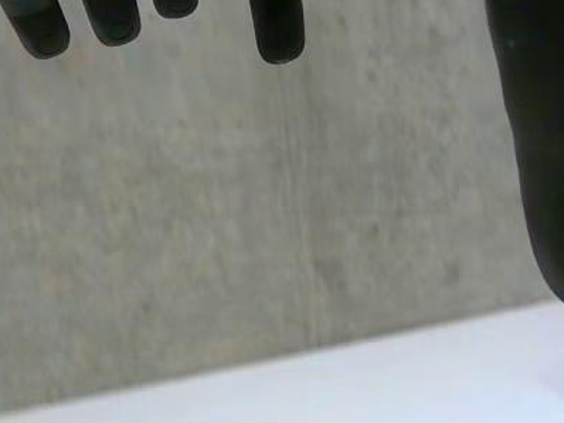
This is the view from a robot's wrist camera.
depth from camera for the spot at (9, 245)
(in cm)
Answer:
63.2 centimetres
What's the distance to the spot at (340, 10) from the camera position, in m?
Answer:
0.684 metres
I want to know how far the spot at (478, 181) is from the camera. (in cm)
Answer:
76.9 centimetres
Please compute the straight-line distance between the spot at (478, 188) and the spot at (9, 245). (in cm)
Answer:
60.3 centimetres
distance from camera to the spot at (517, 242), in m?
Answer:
0.800 metres
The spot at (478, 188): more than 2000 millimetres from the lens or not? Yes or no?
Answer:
no
